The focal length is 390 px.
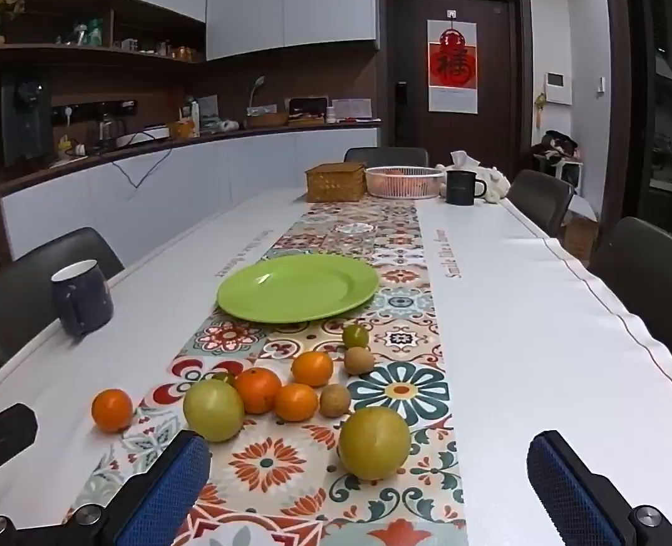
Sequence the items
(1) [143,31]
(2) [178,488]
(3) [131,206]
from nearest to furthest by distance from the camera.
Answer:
(2) [178,488]
(3) [131,206]
(1) [143,31]

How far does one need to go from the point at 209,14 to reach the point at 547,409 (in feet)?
8.421

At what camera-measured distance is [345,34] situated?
6.139 ft

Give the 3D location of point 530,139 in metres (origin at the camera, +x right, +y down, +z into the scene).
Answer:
(1.222, -0.896, 2.174)

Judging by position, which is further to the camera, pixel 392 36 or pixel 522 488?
pixel 392 36

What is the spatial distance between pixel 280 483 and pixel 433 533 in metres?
0.111

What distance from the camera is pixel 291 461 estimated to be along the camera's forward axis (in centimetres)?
26.0

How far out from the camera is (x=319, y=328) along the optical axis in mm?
444

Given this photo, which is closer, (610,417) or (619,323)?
(610,417)

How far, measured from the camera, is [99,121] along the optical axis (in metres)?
1.550

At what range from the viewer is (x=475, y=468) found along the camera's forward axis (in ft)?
0.784

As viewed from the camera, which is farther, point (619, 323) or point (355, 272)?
point (355, 272)

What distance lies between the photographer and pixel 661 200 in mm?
1554

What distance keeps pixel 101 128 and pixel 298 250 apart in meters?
1.513

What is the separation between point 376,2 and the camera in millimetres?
1785

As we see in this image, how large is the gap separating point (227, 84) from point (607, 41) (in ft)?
7.622

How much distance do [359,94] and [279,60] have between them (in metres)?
0.579

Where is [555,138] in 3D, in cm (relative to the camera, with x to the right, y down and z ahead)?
(132.1, -87.2, 200.9)

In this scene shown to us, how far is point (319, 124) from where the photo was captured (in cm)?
212.8

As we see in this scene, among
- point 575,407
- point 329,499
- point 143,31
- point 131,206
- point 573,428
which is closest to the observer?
point 329,499

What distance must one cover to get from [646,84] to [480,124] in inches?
47.14

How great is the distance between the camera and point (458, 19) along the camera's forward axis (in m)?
2.122

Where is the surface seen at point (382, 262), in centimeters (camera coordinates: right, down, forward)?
(7.7, -1.7, 63.5)
